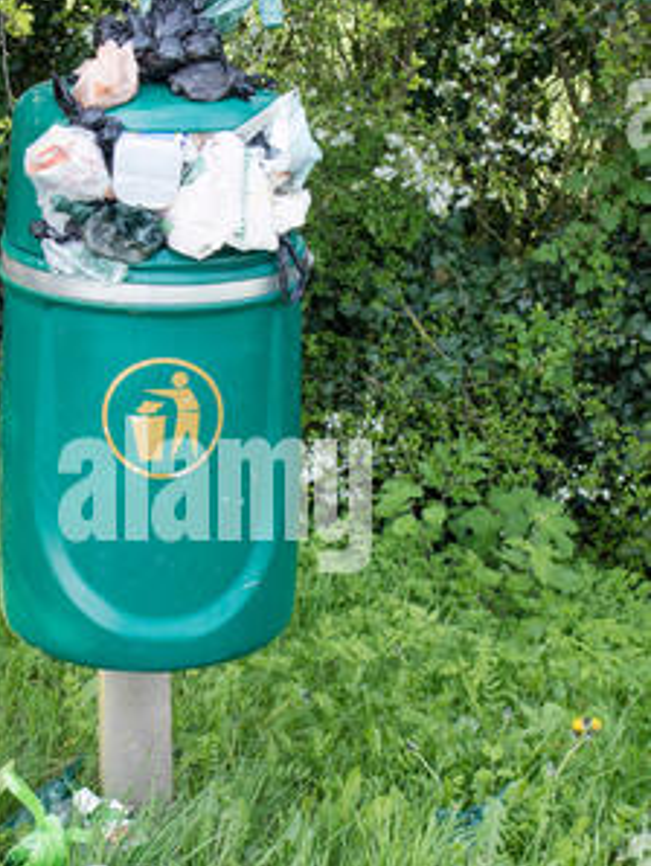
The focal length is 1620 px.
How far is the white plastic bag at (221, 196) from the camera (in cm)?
237.9
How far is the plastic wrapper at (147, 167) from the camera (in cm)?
235.0
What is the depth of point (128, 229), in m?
2.381
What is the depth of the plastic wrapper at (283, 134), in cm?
243.4
